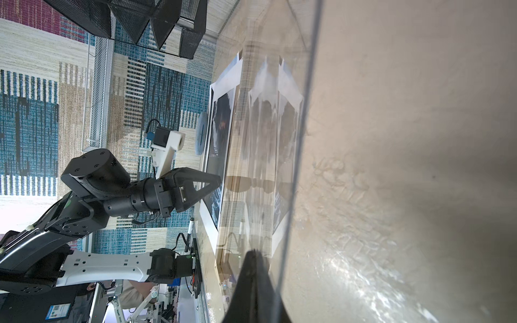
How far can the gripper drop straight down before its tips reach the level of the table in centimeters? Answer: roughly 7.2 centimeters
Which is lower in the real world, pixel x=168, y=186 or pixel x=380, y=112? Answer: pixel x=380, y=112
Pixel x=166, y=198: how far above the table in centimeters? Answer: roughly 11.4 centimeters
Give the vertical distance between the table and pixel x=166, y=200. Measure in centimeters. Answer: roughly 11.4 centimeters
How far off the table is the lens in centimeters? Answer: roughly 11.7 centimeters
